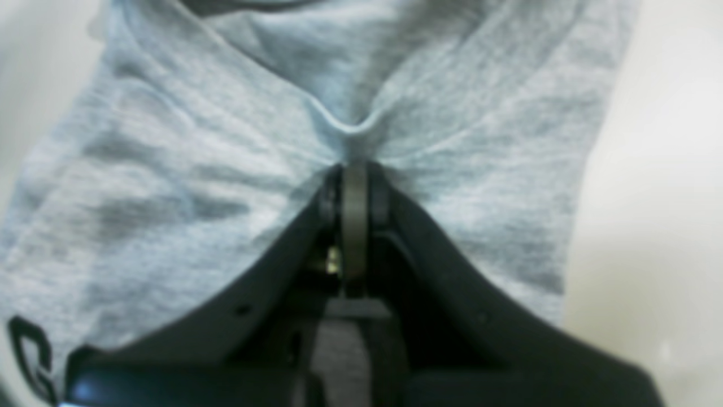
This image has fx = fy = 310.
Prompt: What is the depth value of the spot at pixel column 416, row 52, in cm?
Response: approximately 10.5 cm

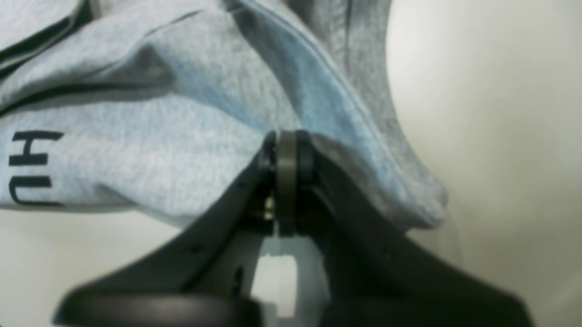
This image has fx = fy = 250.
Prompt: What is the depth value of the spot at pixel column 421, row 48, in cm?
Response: approximately 11.8 cm

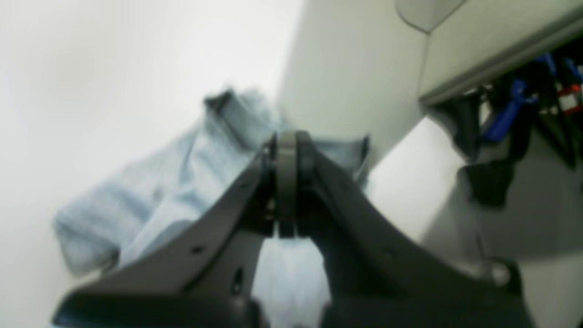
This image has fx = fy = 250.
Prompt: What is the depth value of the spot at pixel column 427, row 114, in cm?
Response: approximately 34.7 cm

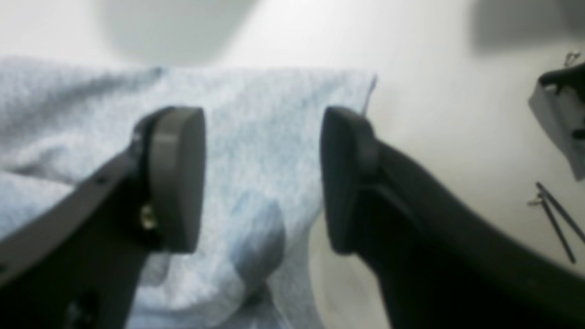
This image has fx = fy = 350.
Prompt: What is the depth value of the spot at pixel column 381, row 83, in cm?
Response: approximately 21.5 cm

